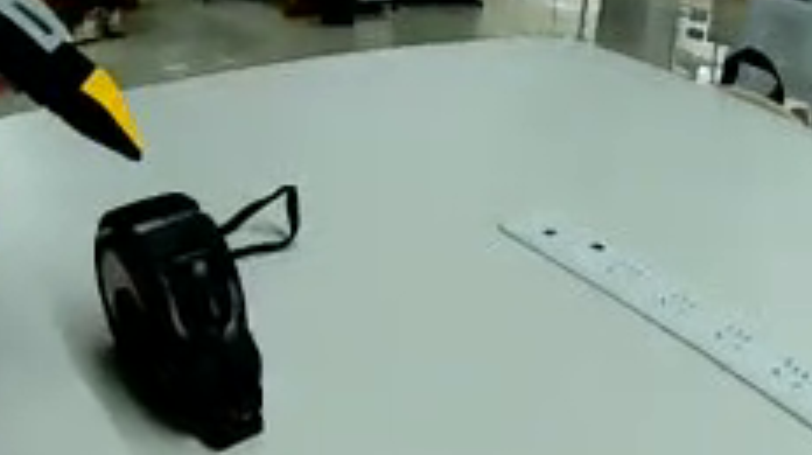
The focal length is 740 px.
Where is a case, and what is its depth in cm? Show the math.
Position in the image: (176, 309)
Endpoints: (196, 201), (196, 432)
Apparent span = 432 - 201 = 231 px
Actual span ~ 9.8 cm
Distance from the camera = focal length * actual span / apparent span = 740 * 9.8 / 231 = 31.4 cm
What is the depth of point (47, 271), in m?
0.423
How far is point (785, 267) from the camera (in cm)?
46.3
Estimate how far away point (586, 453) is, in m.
0.310
